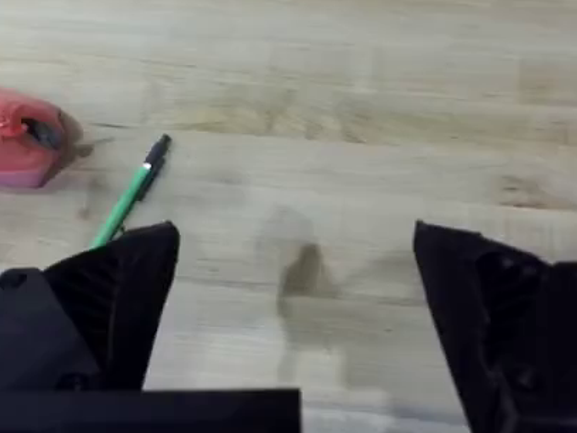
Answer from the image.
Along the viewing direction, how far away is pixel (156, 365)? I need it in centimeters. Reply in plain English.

Seen from the camera, pixel (156, 365) lies at a depth of 44.5 centimeters.

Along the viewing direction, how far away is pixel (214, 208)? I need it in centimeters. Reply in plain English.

Seen from the camera, pixel (214, 208) lies at a depth of 45.9 centimeters.

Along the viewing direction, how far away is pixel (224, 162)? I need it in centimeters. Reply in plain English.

Seen from the camera, pixel (224, 162) lies at a depth of 46.4 centimeters.

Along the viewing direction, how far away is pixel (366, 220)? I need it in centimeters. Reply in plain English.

Seen from the camera, pixel (366, 220) lies at a depth of 44.4 centimeters.

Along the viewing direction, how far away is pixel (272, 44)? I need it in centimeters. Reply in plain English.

Seen from the camera, pixel (272, 44) lies at a depth of 47.5 centimeters.

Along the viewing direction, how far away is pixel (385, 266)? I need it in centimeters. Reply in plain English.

Seen from the camera, pixel (385, 266) lies at a depth of 43.7 centimeters.

